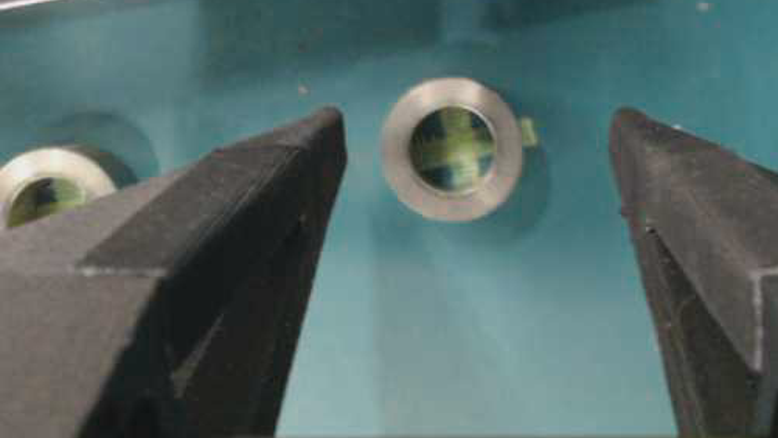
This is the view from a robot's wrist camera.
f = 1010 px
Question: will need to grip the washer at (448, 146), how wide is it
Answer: approx. 2.5 cm

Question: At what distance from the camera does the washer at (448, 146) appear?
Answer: approx. 18.4 cm

